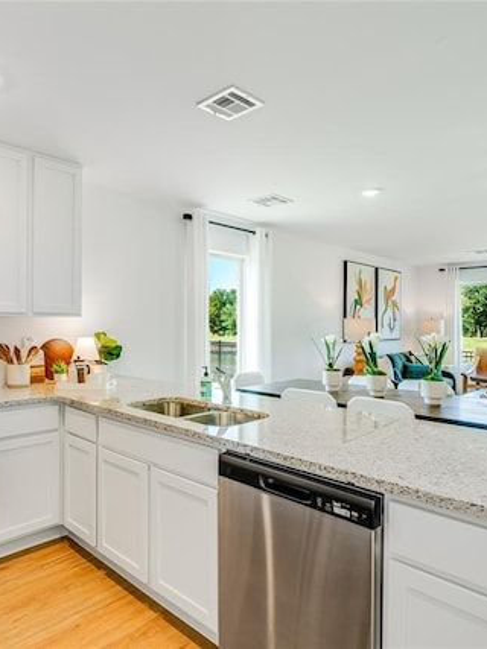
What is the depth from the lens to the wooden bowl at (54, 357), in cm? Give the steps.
Opposite edges: (52, 338), (52, 379)
Physical span across the view ≈ 29.7 cm
Apparent span = 379 − 338 = 41 px
Focal length ≈ 440 px
Depth = focal length × physical span ÷ apparent span = 440 × 29.7 ÷ 41 = 318.7 cm
